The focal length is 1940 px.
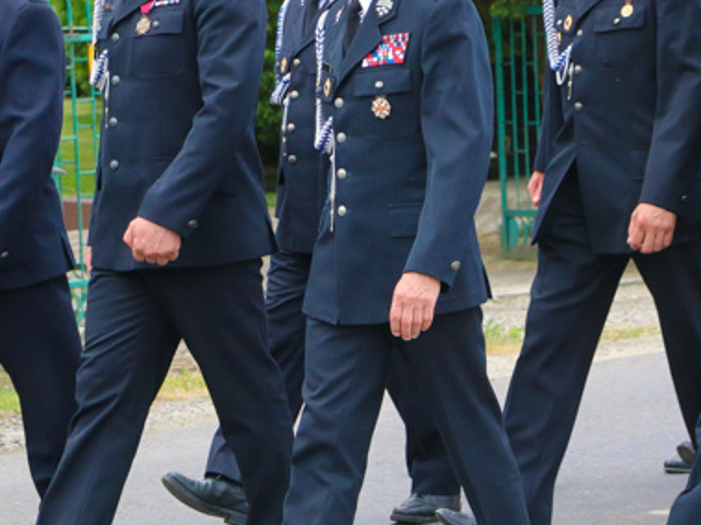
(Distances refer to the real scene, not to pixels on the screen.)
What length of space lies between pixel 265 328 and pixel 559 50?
141 centimetres

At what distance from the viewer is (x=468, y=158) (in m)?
4.64

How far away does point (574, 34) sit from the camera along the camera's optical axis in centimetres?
598

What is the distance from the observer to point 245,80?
201 inches

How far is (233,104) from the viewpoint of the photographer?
5067mm

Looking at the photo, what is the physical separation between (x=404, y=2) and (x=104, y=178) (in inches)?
42.5

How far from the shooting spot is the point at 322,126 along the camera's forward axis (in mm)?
4941

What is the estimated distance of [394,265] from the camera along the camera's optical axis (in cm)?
473

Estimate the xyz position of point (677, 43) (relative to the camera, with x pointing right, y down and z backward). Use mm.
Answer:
(977, -654, -5773)

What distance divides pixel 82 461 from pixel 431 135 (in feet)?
4.22

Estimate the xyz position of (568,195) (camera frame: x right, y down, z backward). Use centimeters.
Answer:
(67, -21, -594)

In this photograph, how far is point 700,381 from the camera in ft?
20.4

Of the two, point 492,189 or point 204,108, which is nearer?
point 204,108

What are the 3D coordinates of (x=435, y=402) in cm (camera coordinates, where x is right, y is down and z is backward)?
(21, 34, -477)

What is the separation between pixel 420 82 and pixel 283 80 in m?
1.63

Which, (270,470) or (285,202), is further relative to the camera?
(285,202)

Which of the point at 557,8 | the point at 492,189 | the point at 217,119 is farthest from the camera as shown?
the point at 492,189

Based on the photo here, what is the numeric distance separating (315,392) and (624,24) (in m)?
1.77

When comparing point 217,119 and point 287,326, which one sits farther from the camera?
point 287,326

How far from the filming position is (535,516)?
19.0ft

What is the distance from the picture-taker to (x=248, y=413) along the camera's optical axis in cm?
530

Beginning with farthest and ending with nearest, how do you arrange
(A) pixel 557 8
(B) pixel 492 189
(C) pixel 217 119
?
1. (B) pixel 492 189
2. (A) pixel 557 8
3. (C) pixel 217 119

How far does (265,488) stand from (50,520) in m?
0.61
